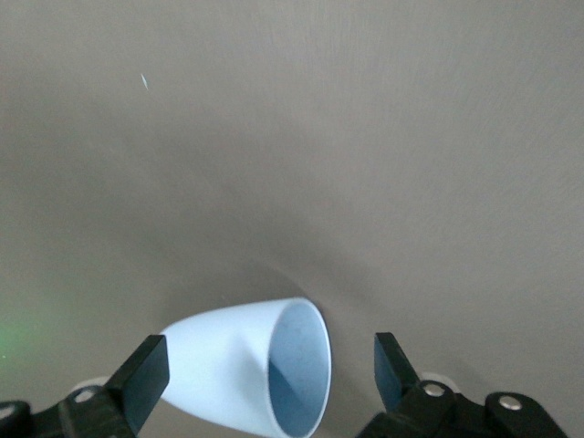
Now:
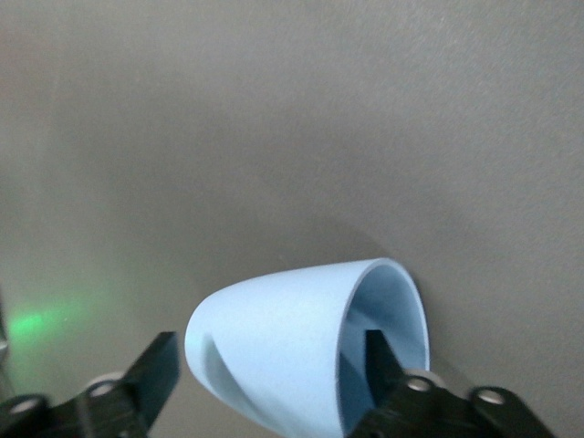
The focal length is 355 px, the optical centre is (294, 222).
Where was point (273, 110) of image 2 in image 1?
[212, 183]
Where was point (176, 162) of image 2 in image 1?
[127, 217]
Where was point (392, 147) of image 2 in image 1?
[301, 217]
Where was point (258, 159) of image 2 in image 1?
[201, 219]
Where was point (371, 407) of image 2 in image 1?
on the gripper
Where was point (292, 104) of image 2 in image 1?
[227, 180]
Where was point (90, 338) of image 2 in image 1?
[35, 375]
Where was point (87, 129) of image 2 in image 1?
[31, 181]
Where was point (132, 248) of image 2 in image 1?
[84, 289]
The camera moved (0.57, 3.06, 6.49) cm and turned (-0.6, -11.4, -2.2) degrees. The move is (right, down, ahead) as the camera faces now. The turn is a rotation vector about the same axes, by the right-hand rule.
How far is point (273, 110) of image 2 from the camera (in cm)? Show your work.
In image 1: (212, 183)
Lens distortion: small
With the camera's turn undone = (212, 183) rotated by (0.6, 11.4, 2.2) degrees = (286, 179)
Shift in y = 179 − 110 = 69 px
Pixels from centre = 179 − 222 = -43 px
Depth = (focal length × move down − pixels from centre × move ahead) / shift = (355 × 3.06 − (-43) × 6.49) / 69 = (1086.3 − (-279.07)) / 69 = 1365.37 / 69 = 19.8 cm
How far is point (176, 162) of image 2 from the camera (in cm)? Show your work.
In image 1: (127, 217)
Lens distortion: small
With the camera's turn undone = (127, 217) rotated by (0.6, 11.4, 2.2) degrees = (207, 209)
Shift in y = 209 − 162 = 47 px
Pixels from centre = 209 − 222 = -13 px
Depth = (focal length × move down − pixels from centre × move ahead) / shift = (355 × 3.06 − (-13) × 6.49) / 47 = (1086.3 − (-84.37)) / 47 = 1170.67 / 47 = 24.9 cm
